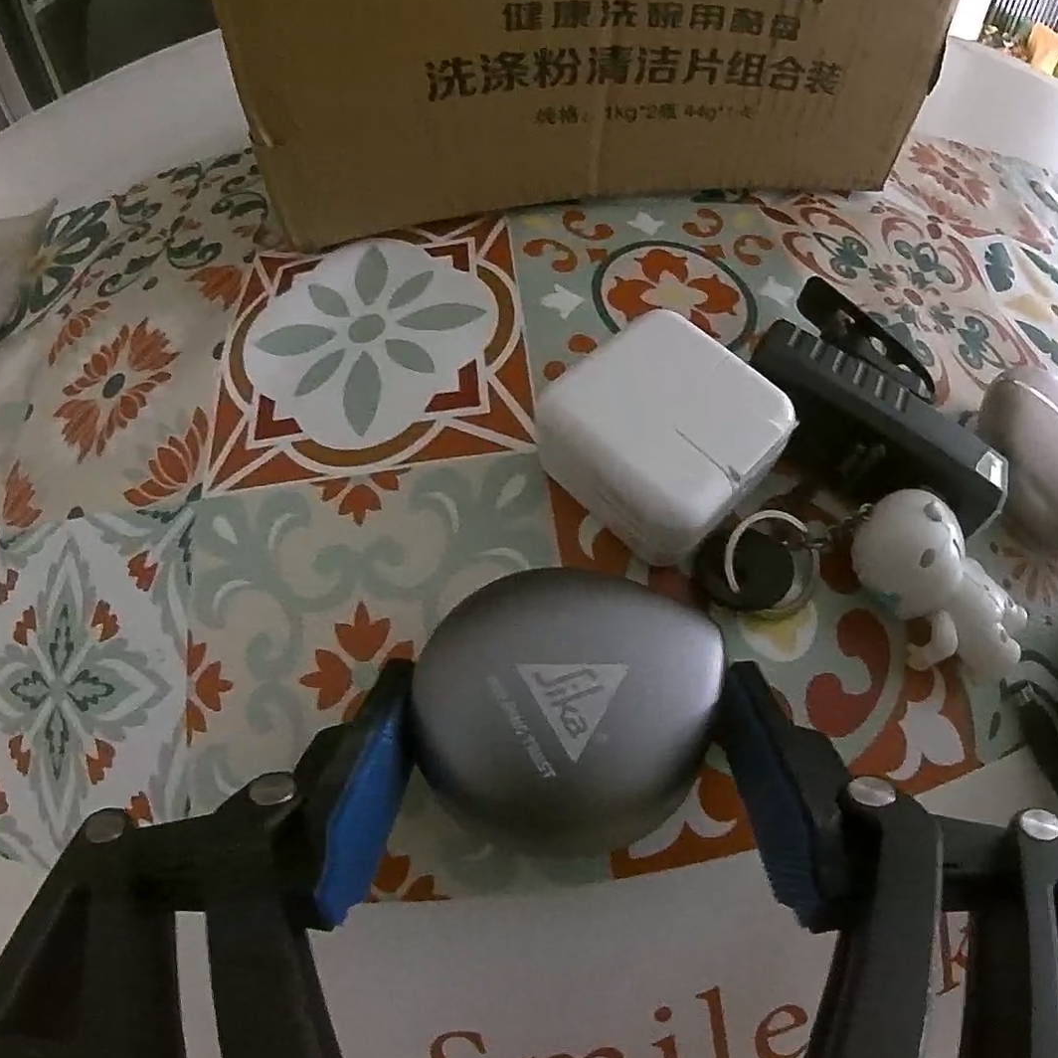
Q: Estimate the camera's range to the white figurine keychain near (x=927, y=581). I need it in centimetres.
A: ~11 centimetres
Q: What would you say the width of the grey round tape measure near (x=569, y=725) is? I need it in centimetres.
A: ~5 centimetres
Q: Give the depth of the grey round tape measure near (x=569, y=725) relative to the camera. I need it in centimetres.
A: ~10 centimetres
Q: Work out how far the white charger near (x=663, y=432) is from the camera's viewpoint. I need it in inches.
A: ~5 inches
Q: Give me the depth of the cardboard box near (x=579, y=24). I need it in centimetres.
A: ~13 centimetres
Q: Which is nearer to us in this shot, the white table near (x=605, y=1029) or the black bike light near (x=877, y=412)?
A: The white table
